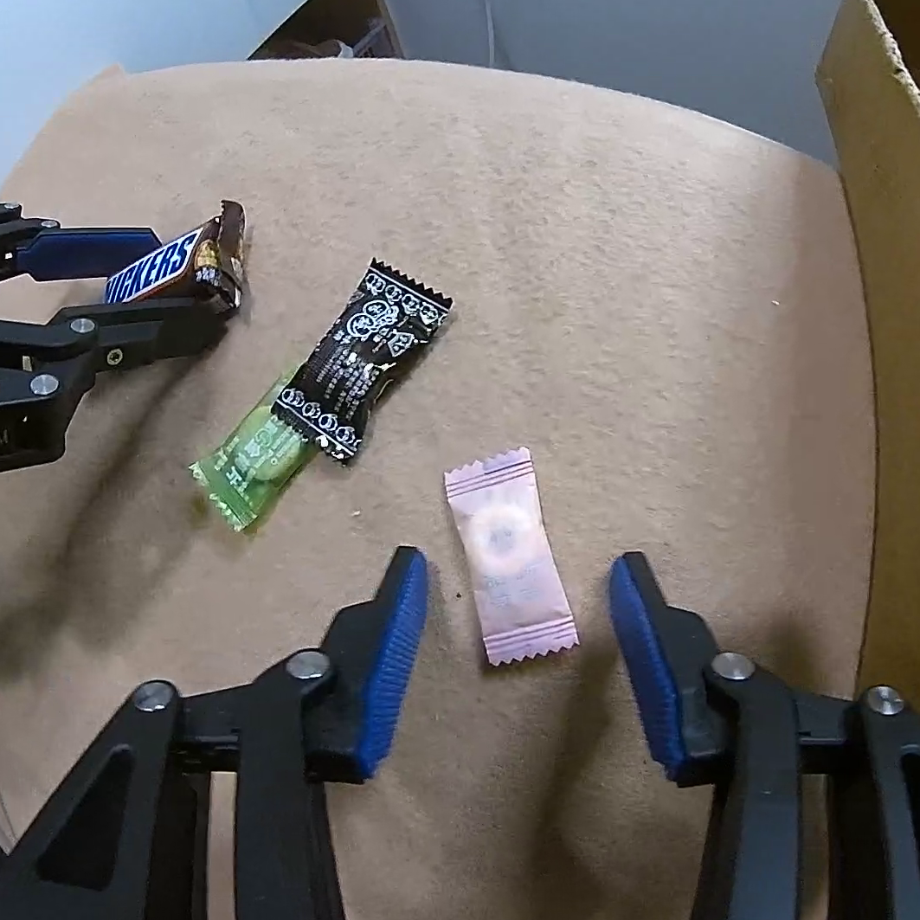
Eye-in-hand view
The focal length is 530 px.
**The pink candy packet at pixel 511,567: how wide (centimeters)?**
2.0 centimeters

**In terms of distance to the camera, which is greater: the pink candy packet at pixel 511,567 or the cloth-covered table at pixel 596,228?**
the cloth-covered table

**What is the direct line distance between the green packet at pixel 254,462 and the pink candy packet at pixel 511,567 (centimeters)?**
7.4 centimeters

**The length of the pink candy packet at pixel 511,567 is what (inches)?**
1.9 inches

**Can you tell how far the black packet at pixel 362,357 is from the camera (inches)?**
5.2 inches

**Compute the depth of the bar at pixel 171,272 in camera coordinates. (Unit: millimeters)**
134 millimeters

